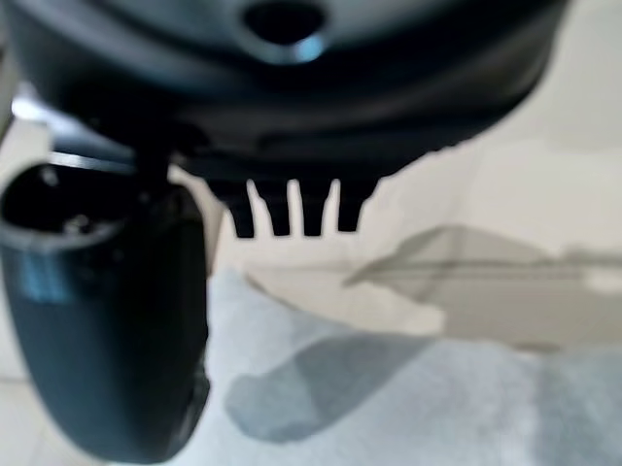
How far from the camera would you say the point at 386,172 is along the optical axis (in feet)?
0.255

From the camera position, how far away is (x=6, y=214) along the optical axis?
0.064 meters

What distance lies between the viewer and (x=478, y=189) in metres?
0.224

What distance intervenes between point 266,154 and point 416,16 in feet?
0.125

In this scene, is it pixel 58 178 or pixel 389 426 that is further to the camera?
pixel 389 426

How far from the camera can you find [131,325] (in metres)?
0.068

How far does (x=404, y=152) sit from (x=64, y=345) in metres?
0.087

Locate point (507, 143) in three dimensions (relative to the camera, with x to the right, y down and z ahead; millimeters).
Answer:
(149, -75, 218)

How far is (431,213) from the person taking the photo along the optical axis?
24.5cm

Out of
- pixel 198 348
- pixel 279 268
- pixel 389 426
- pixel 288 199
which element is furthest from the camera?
pixel 279 268

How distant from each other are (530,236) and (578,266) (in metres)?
0.031

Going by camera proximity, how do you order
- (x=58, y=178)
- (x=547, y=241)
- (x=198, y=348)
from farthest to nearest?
(x=547, y=241) > (x=198, y=348) > (x=58, y=178)

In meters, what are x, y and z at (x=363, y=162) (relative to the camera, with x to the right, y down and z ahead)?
(0.013, -0.020, 0.072)

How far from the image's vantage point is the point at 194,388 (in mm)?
95

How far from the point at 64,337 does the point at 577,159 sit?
26.9cm

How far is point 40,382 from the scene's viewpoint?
70mm

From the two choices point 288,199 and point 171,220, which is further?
point 288,199

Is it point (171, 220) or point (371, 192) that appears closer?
point (171, 220)

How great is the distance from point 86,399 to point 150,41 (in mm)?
81

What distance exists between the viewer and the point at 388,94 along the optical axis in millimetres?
47

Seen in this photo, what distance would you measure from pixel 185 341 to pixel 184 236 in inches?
1.20

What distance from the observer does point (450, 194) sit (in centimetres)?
23.8

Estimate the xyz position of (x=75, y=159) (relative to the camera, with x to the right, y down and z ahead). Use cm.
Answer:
(-5.5, -2.0, 6.8)
